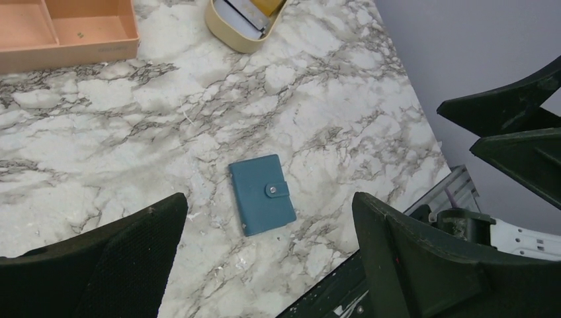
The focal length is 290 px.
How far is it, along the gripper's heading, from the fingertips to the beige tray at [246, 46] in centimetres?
34.4

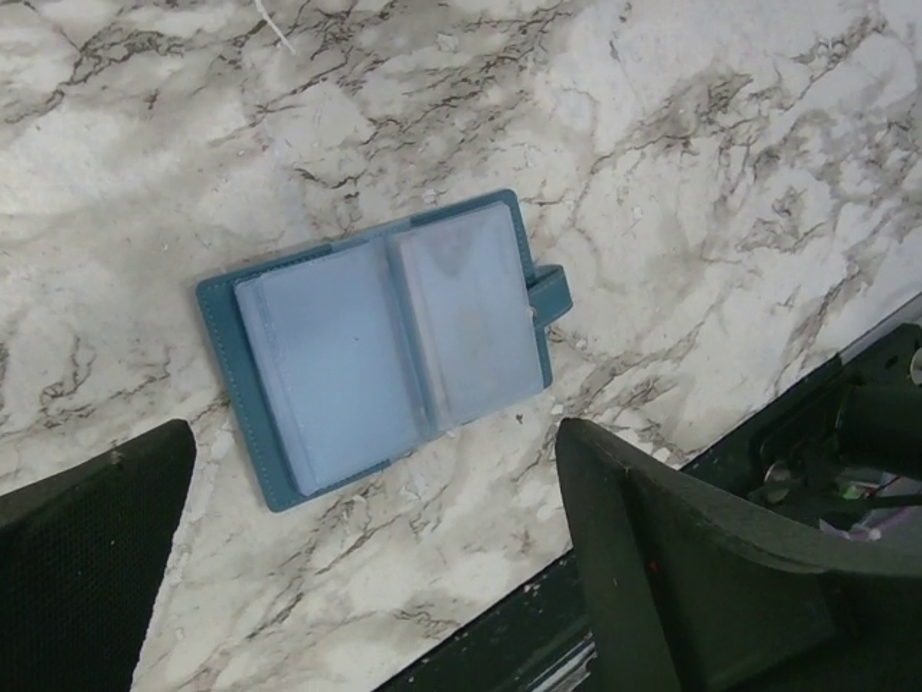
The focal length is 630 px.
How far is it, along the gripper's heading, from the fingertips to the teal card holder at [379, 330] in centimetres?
10.0

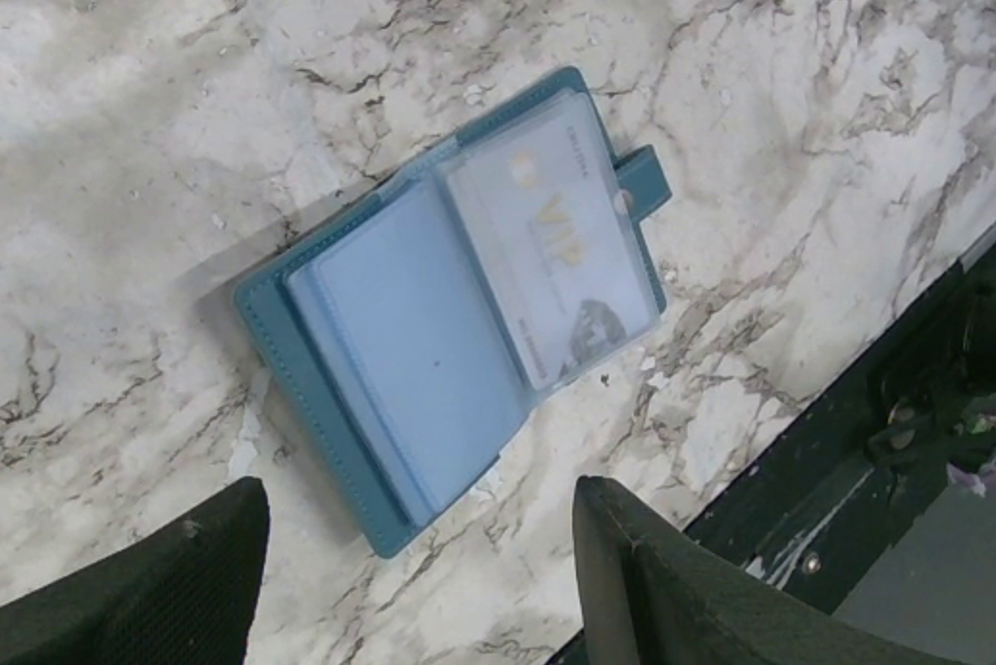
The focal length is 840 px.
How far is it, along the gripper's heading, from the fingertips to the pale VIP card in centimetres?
15.7

